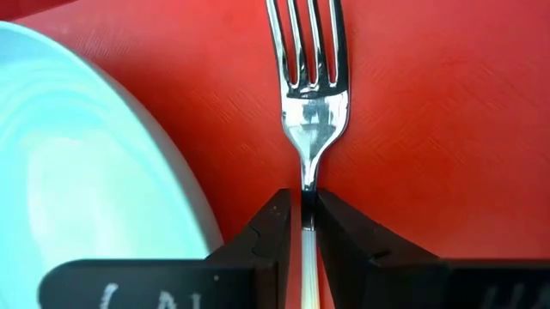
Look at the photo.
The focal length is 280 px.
offset from gripper axis to the fork at (315, 94) ... Right 3 mm; up 42 mm.
distance camera to the fork at (315, 94) ... 98 mm.
